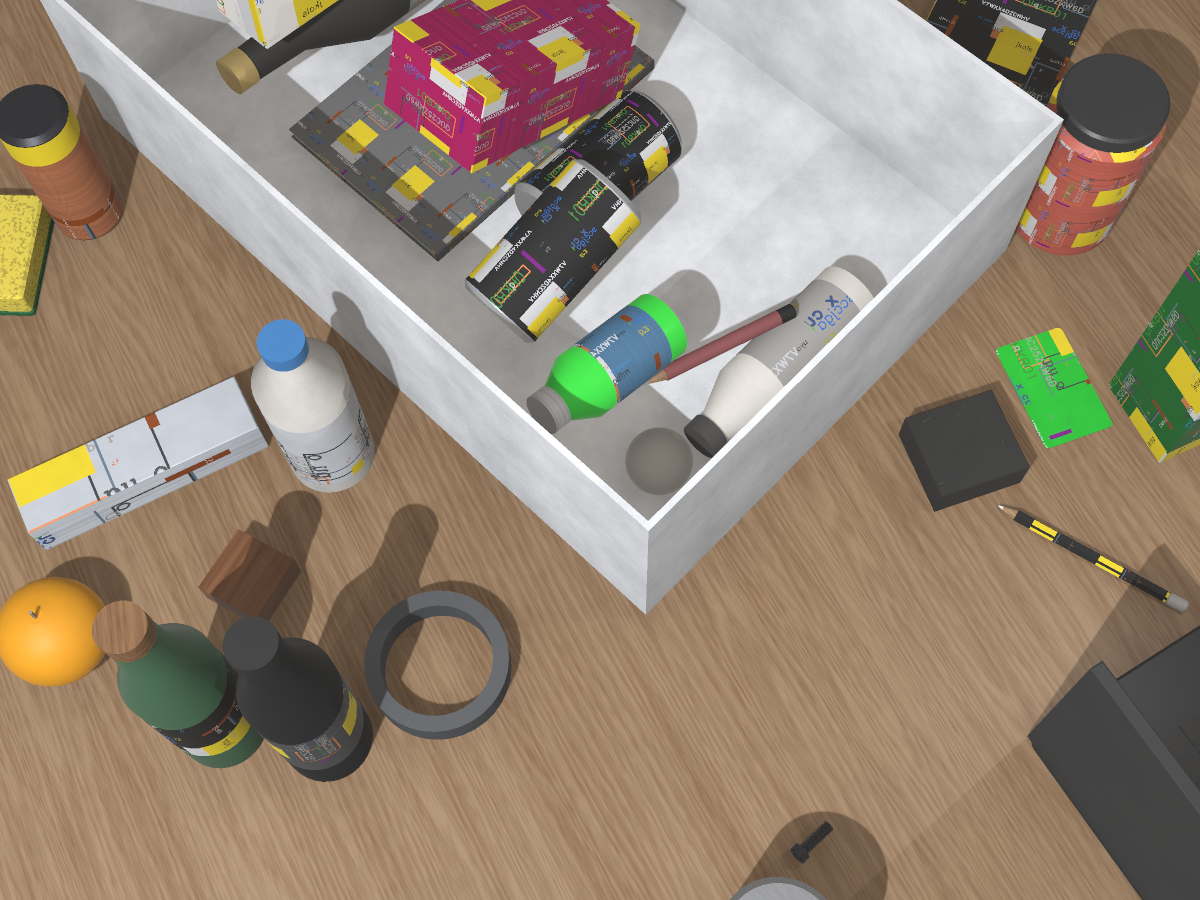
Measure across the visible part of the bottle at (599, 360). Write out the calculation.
Real size: about 4.8 cm
Edges: (583, 338), (626, 396)
Size in the image = sqrt((626 - 583)^2 + (396 - 338)^2) = 72 px
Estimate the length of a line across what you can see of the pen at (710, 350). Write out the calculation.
Real size: about 12.1 cm
Edges: (643, 384), (794, 309)
Size in the image = sqrt((794 - 643)^2 + (384 - 309)^2) = 169 px
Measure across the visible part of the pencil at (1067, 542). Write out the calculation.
Real size: about 14.2 cm
Edges: (999, 505), (1186, 607)
Size in the image = sqrt((1186 - 999)^2 + (607 - 505)^2) = 213 px
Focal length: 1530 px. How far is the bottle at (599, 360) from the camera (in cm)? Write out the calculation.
Depth = focal length * real size / size in the image = 1530 * 4.8 / 72 = 102.0 cm
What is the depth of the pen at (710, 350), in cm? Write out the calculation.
Depth = focal length * real size / size in the image = 1530 * 12.1 / 169 = 109.5 cm
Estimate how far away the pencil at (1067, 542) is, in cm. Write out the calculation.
Depth = focal length * real size / size in the image = 1530 * 14.2 / 213 = 102.0 cm
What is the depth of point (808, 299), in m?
1.099
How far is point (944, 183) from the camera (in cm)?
116.1
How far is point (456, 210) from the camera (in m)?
1.178
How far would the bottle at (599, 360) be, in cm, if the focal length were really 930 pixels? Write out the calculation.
Depth = focal length * real size / size in the image = 930 * 4.8 / 72 = 62.0 cm
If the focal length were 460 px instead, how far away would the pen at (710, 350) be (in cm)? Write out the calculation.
Depth = focal length * real size / size in the image = 460 * 12.1 / 169 = 32.9 cm
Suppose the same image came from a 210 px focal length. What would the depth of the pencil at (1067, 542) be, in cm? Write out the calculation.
Depth = focal length * real size / size in the image = 210 * 14.2 / 213 = 14.0 cm
